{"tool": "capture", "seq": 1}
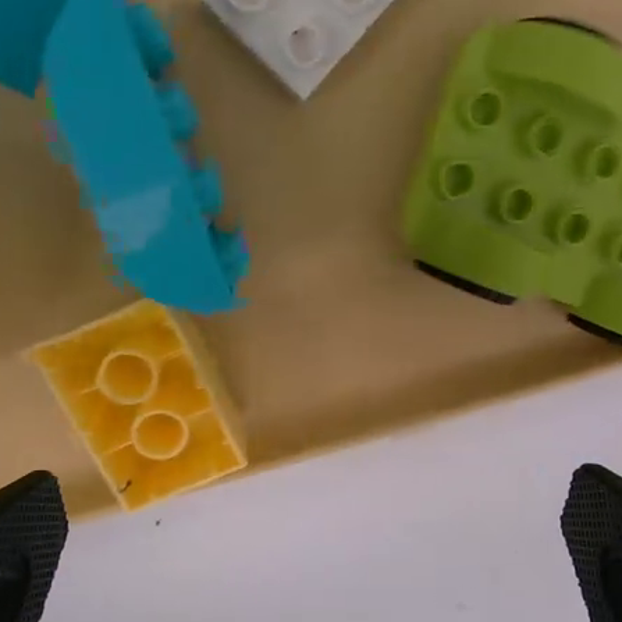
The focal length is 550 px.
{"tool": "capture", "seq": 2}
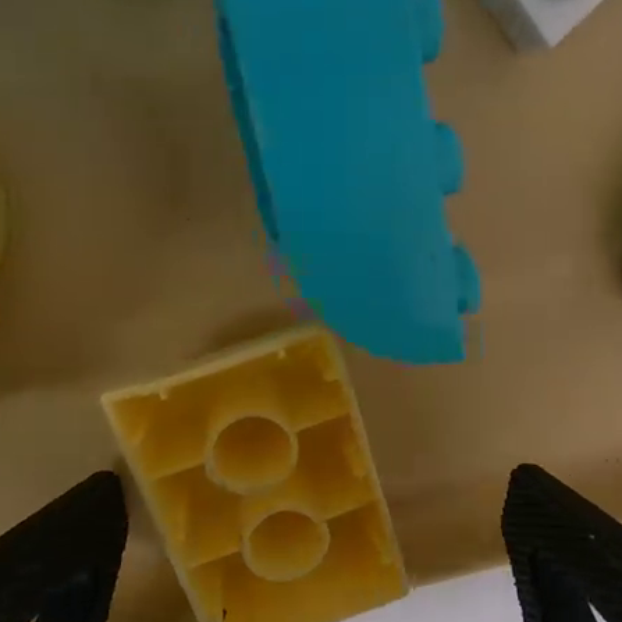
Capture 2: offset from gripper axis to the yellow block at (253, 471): left by 0.9 cm, up by 1.5 cm
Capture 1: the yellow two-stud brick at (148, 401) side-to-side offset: left by 4.0 cm
